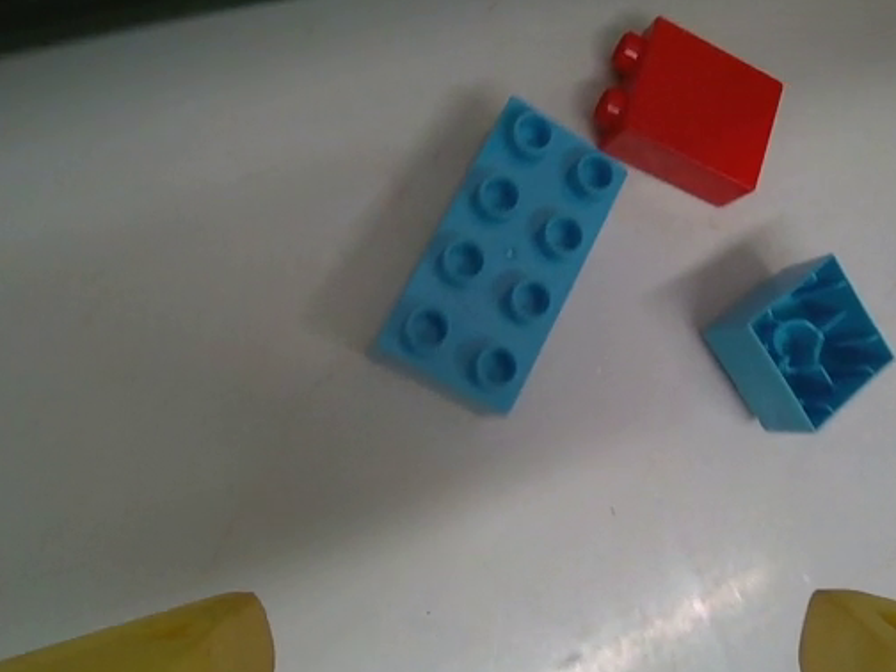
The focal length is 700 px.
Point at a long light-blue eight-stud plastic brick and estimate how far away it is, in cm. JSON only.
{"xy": [500, 255], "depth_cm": 14.8}
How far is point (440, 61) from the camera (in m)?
0.167
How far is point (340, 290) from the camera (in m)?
0.156
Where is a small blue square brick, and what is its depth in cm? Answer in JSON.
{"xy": [800, 344], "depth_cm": 17.8}
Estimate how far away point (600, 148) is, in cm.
17.7
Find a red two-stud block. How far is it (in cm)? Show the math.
Pixel: (694, 109)
Opposite edges: (657, 177), (718, 48)
Span in the image = sqrt((718 - 657)**2 + (177 - 48)**2) = 143 px
Actual span ~ 3.4 cm
Depth = focal length * actual span / span in the image = 700 * 3.4 / 143 = 16.6 cm
